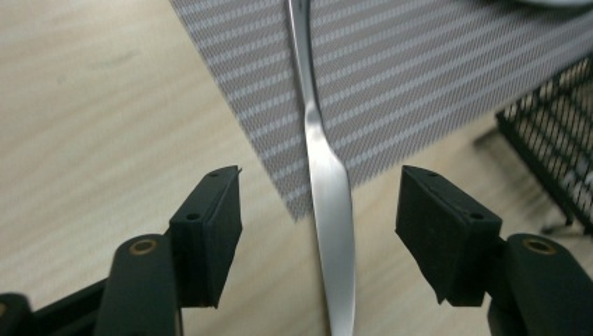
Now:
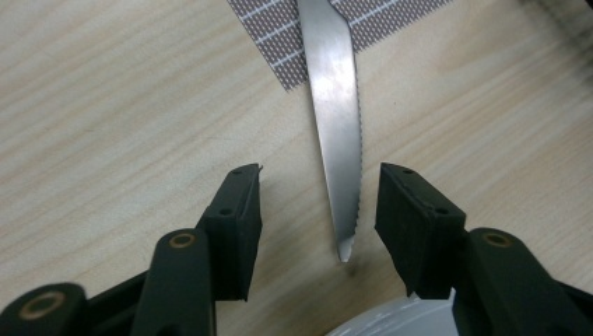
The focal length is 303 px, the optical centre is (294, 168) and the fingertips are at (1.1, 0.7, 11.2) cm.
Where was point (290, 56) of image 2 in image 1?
[291, 169]
